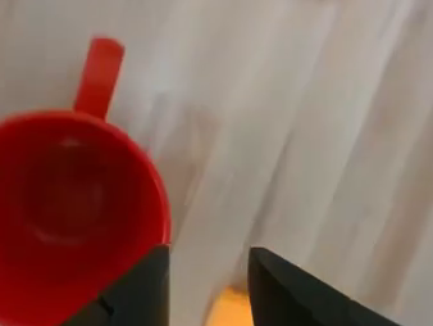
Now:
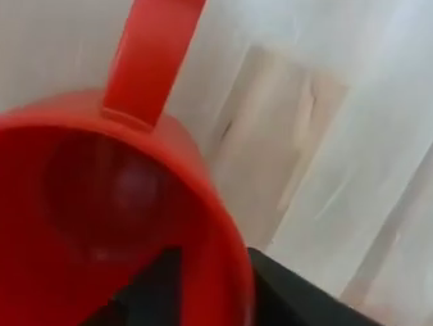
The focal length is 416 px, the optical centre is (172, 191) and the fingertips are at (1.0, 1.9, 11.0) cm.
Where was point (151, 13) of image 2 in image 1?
[93, 69]
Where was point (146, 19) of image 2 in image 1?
[90, 72]
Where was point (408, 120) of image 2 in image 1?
[263, 131]
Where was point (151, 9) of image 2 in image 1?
[93, 67]
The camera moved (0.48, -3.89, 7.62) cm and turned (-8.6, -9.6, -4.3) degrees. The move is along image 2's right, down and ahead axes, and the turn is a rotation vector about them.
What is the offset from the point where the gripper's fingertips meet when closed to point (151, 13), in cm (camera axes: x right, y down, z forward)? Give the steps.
Match in image 1: (93, 69)
Lens distortion: small
Corrected for the turn = (93, 69) rotated by (8.6, 9.6, 4.3) degrees = (173, -3)
Disparity in x = 173 - 151 = 22 px
Pixels from centre = 173 - 172 = 1 px
Depth = (focal length * move right - pixels from centre * move ahead) / disparity = (416 * 0.48 - 1 * 7.62) / 22 = (199.68 - 7.62) / 22 = 192.06 / 22 = 8.7 cm
Right of the camera = (x - centre x) * depth / focal length = (151 - 172) * 8.7 / 416 = -0.4 cm
Down from the camera = (y - centre y) * depth / focal length = (13 - 191) * 8.7 / 416 = -3.7 cm
Offset = (right, down, depth) - fingertips = (-0.4, -3.7, 8.7) - (1.0, 1.9, 11.0) = (-1.4, -5.6, -2.3) cm
Would the fingertips close on that exact spot? no
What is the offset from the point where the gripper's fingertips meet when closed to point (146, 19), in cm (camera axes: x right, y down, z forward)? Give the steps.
Match in image 1: (90, 72)
Lens distortion: small
Corrected for the turn = (90, 72) rotated by (8.6, 9.6, 4.3) degrees = (170, 0)
Disparity in x = 170 - 146 = 24 px
Pixels from centre = 170 - 172 = -2 px
Depth = (focal length * move right - pixels from centre * move ahead) / disparity = (416 * 0.48 - (-2) * 7.62) / 24 = (199.68 - (-15.24)) / 24 = 214.92 / 24 = 9.0 cm
Right of the camera = (x - centre x) * depth / focal length = (146 - 172) * 9.0 / 416 = -0.6 cm
Down from the camera = (y - centre y) * depth / focal length = (19 - 191) * 9.0 / 416 = -3.7 cm
Offset = (right, down, depth) - fingertips = (-0.6, -3.7, 9.0) - (1.0, 1.9, 11.0) = (-1.6, -5.6, -2.0) cm
Would the fingertips close on that exact spot? no
